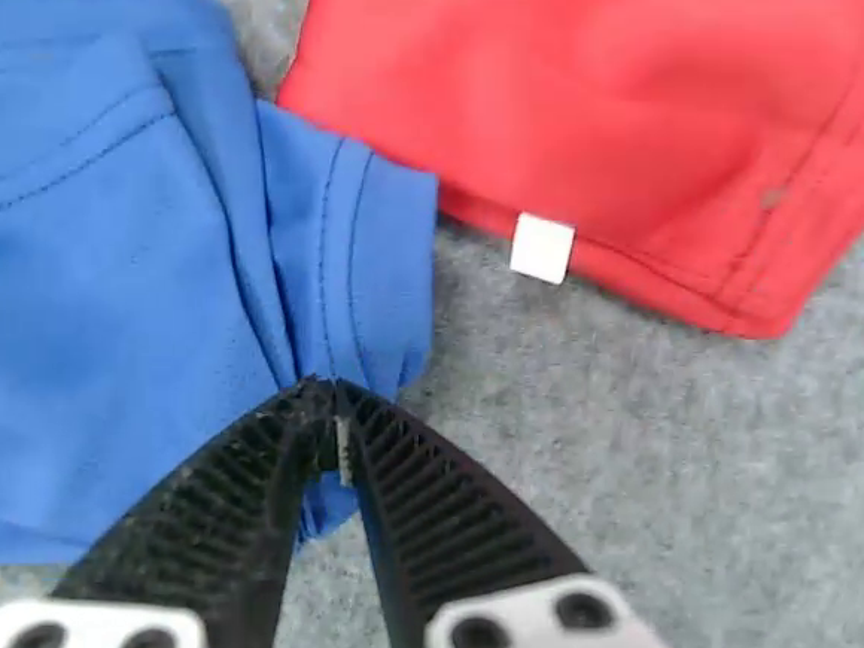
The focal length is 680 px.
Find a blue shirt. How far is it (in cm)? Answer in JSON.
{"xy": [146, 249], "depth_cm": 14.3}
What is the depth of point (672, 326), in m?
0.199
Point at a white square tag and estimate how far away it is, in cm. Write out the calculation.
Location: (541, 252)
Edge pixels: (513, 240), (569, 256)
Apparent span = sqrt((569 - 513)**2 + (256 - 240)**2) = 58 px
Real span ~ 1.5 cm
Depth = focal length * real span / apparent span = 680 * 1.5 / 58 = 17.6 cm
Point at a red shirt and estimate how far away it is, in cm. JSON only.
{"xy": [663, 106], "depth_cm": 16.5}
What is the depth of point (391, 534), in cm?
9.4
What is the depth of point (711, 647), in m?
0.198
